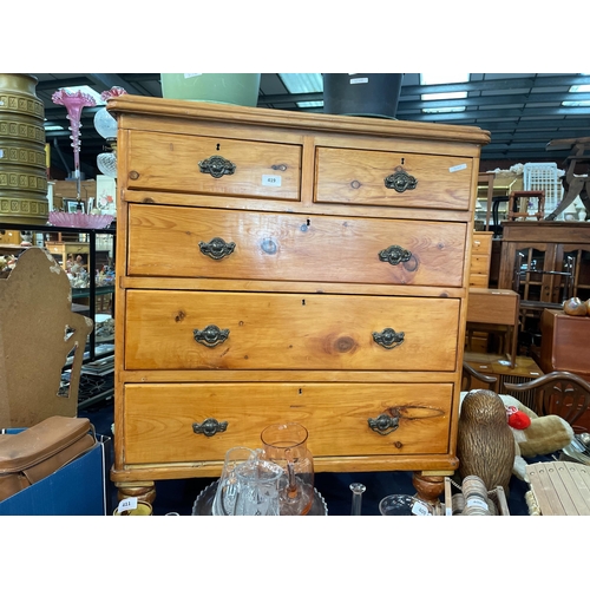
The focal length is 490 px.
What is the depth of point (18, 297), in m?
1.41
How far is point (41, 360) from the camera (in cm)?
146.3
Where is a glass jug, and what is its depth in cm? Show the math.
Position in the image: (292, 465)
Edges: (282, 424), (301, 513)
Span in the image = √((301 − 282)² + (513 − 424)²) = 91 px
True span ≈ 22.2 cm
Depth = focal length × true span ÷ span in the image = 490 × 22.2 ÷ 91 = 119.5 cm
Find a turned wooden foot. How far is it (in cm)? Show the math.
Position in the image: (137, 491)
Edges: (117, 490), (155, 492)
Span in the image = √((155 − 117)² + (492 − 490)²) = 38 px
True span ≈ 9.3 cm
Depth = focal length × true span ÷ span in the image = 490 × 9.3 ÷ 38 = 119.9 cm
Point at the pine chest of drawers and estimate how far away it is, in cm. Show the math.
Position in the image: (289, 287)
Edges: (112, 478), (445, 128)
Span in the image = √((445 − 112)² + (478 − 128)²) = 483 px
True span ≈ 119.5 cm
Depth = focal length × true span ÷ span in the image = 490 × 119.5 ÷ 483 = 121.2 cm
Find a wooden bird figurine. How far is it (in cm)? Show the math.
Position in the image: (485, 439)
Edges: (478, 389), (492, 489)
Span in the image = √((492 − 478)² + (489 − 389)²) = 101 px
True span ≈ 27.8 cm
Depth = focal length × true span ÷ span in the image = 490 × 27.8 ÷ 101 = 134.9 cm
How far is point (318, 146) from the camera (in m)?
1.20
